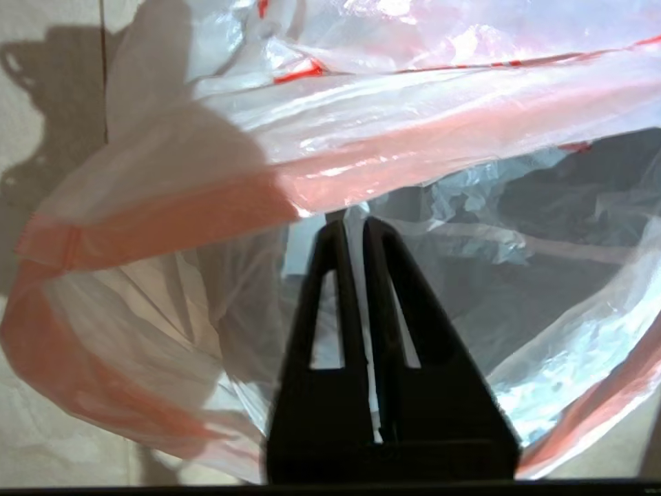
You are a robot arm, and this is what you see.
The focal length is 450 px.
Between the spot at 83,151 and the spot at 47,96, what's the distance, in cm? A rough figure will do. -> Approximately 5 cm
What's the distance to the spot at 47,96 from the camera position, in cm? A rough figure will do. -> Approximately 35 cm
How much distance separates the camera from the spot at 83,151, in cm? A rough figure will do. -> Approximately 37 cm
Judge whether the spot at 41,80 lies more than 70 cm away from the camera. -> No
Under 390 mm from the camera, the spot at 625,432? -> No
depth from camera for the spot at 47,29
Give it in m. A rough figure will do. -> Approximately 0.34 m
